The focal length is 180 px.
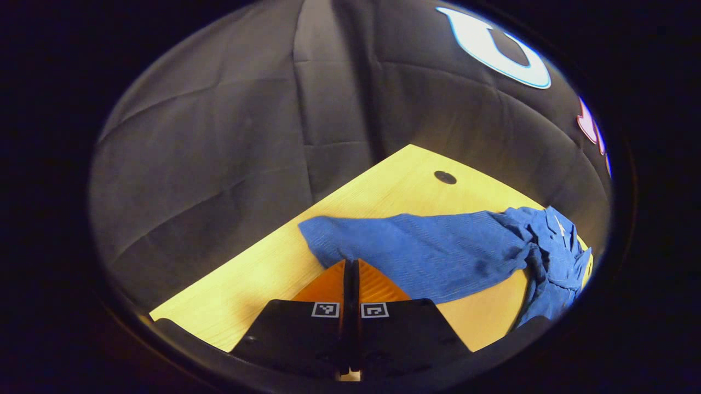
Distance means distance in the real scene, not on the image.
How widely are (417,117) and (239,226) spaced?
66.5 centimetres

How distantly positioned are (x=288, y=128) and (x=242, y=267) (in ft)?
1.431

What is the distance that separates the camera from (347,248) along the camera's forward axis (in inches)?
8.07

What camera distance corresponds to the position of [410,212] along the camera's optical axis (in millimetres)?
270

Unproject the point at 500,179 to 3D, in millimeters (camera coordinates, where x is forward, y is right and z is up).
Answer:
(352, 420, 66)

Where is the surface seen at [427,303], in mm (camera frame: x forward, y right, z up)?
(70, 41, -61)

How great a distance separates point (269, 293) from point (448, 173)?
42.9 cm

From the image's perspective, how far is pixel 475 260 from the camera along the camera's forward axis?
185 mm

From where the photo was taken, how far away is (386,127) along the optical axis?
0.491 meters

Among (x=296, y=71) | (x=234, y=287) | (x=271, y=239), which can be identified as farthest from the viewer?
(x=296, y=71)

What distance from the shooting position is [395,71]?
0.345m

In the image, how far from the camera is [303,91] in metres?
0.405

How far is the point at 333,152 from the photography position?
1.862ft

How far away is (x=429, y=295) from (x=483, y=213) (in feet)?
0.696

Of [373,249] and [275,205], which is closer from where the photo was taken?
[373,249]

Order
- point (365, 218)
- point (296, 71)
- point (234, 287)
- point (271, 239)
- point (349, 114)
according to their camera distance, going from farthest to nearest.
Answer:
1. point (349, 114)
2. point (296, 71)
3. point (365, 218)
4. point (271, 239)
5. point (234, 287)

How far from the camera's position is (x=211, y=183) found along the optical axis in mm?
373

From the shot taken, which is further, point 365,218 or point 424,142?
point 424,142

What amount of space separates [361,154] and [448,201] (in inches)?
15.19

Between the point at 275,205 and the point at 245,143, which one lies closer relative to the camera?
the point at 245,143

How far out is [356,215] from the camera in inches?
10.32

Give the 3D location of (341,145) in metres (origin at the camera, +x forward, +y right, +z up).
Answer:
(0.560, -0.029, 0.208)

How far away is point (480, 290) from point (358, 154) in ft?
1.848
